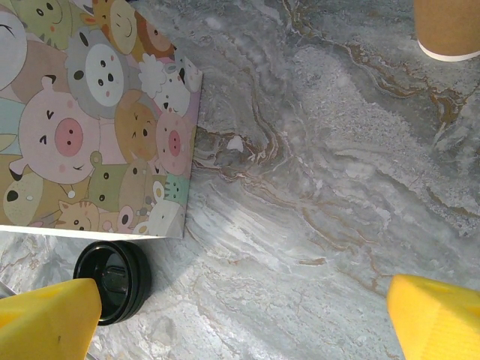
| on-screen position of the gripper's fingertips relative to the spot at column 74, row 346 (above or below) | above |
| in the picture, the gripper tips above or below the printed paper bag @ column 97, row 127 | below |
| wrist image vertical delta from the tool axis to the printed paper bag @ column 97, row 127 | up: 0.014 m |
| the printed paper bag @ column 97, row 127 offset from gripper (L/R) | left: 0.108 m |
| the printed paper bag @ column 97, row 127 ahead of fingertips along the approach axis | 0.147 m |
